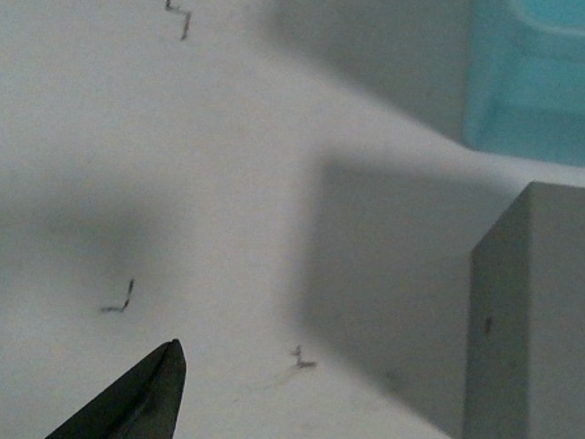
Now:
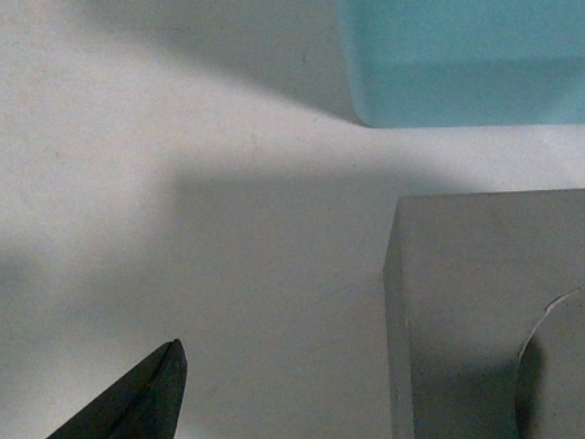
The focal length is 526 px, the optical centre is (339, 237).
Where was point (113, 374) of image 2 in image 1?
[265, 292]
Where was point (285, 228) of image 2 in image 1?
[403, 210]
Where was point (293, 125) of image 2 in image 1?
[416, 138]
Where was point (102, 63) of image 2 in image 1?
[279, 70]
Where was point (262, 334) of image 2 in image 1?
[379, 282]
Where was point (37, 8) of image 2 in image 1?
[234, 22]
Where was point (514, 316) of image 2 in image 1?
out of view
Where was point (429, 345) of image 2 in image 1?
[542, 269]
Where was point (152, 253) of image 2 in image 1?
[303, 212]
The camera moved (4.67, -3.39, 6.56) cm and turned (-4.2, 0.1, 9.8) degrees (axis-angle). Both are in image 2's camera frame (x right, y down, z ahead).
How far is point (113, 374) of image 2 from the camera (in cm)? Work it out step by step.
Match in image 1: (265, 292)
Lens distortion: small
With the camera's turn undone = (265, 292) rotated by (4.2, -0.1, -9.8) degrees = (272, 265)
Shift in x = 272 - 113 = 159 px
Pixels from centre = 272 - 339 = -67 px
Depth = (focal length * move right - pixels from centre * move ahead) / shift = (526 * 4.67 - (-67) * 6.56) / 159 = (2456.42 - (-439.52)) / 159 = 2895.94 / 159 = 18.2 cm
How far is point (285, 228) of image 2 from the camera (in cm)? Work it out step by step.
Match in image 1: (403, 210)
Lens distortion: small
With the camera's turn undone = (403, 210) rotated by (4.2, -0.1, -9.8) degrees = (394, 161)
Shift in x = 394 - 285 = 109 px
Pixels from centre = 394 - 339 = 55 px
Depth = (focal length * move right - pixels from centre * move ahead) / shift = (526 * 4.67 - 55 * 6.56) / 109 = (2456.42 - 360.8) / 109 = 2095.62 / 109 = 19.2 cm
